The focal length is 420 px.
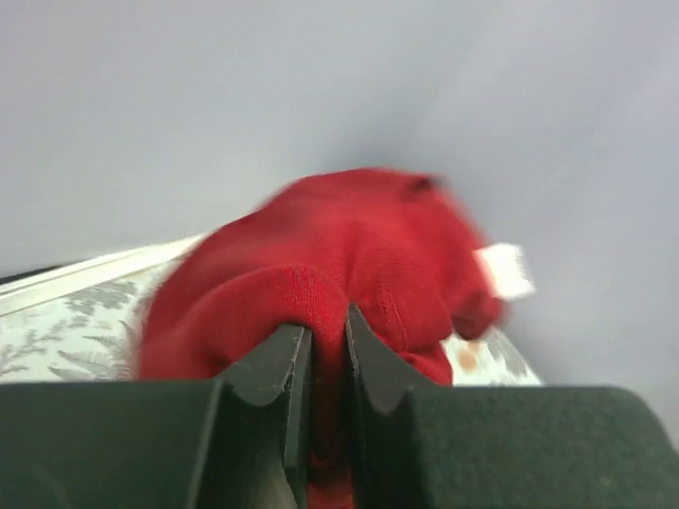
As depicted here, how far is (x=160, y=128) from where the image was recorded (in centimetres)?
44.2

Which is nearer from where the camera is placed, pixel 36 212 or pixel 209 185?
pixel 36 212

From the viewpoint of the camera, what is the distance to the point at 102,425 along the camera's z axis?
0.105ft

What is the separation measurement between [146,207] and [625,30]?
2.168ft

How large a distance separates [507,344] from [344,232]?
2.326ft

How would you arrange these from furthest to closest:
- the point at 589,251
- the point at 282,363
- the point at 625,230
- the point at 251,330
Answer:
1. the point at 589,251
2. the point at 625,230
3. the point at 251,330
4. the point at 282,363

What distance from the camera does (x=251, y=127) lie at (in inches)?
20.38

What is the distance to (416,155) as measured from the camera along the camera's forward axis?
2.703 feet

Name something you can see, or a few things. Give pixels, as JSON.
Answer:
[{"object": "white label", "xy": [507, 270]}]

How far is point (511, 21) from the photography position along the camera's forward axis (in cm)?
62.3

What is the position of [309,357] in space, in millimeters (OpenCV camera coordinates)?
(-5, 24, 101)

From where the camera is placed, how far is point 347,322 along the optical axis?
0.384ft

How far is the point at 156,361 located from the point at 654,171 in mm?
667

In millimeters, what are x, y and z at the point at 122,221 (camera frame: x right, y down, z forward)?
(-268, -48, 530)

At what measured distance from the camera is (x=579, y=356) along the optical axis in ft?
2.321

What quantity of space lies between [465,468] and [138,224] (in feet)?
1.934

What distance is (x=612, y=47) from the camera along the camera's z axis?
0.548 metres

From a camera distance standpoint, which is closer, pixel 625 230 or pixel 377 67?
pixel 377 67
